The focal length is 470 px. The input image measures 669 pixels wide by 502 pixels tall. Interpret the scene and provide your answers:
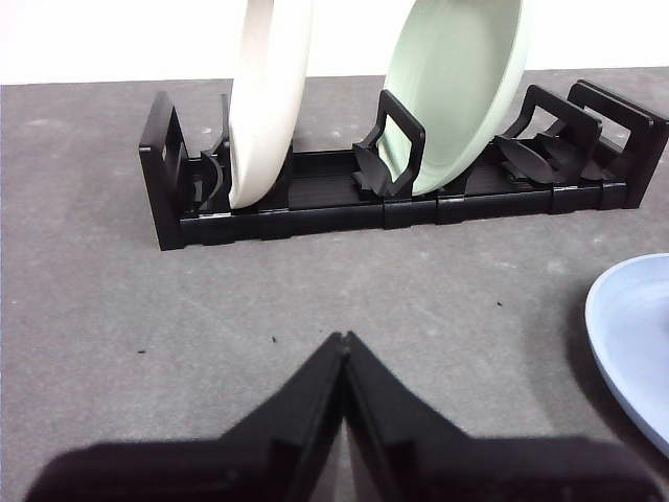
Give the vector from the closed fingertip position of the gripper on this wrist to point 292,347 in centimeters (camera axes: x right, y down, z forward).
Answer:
(-3.0, 2.6, 15.1)

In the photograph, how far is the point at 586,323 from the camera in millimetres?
261

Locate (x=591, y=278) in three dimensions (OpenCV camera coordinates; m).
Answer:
(0.176, 0.019, 0.338)

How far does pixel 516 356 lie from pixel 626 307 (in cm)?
8.8

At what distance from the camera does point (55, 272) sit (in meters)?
0.322

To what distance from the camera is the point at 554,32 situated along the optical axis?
2.637 feet

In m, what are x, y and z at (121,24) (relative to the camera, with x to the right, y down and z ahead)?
(-0.295, -0.304, 0.638)

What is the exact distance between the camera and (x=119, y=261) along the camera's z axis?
334 mm

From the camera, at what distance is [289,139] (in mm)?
298

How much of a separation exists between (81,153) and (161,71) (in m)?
0.262

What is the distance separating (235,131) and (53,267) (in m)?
0.174

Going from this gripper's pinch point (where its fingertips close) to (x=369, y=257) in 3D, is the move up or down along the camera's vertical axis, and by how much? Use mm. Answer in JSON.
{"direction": "up", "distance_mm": 25}

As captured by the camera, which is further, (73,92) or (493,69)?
(73,92)

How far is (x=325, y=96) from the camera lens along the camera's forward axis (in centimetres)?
65.0

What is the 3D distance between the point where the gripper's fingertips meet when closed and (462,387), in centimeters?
15.3

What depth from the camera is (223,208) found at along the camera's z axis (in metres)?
0.350

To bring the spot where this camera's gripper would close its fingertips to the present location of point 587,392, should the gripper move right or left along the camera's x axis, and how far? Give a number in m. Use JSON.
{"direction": "right", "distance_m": 0.131}

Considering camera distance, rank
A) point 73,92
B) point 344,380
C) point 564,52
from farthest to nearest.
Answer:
point 564,52 > point 73,92 > point 344,380

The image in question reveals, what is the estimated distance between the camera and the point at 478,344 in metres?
0.282

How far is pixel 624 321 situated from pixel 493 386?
10.5 cm

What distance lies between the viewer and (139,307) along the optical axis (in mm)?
296

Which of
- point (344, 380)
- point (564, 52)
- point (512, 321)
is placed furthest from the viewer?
point (564, 52)

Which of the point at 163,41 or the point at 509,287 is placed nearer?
the point at 509,287

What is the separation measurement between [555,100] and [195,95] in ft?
1.445

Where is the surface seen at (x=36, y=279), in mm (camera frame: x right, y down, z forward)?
(-202, 19, 315)

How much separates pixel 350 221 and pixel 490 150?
0.200 m

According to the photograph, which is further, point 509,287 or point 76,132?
point 76,132
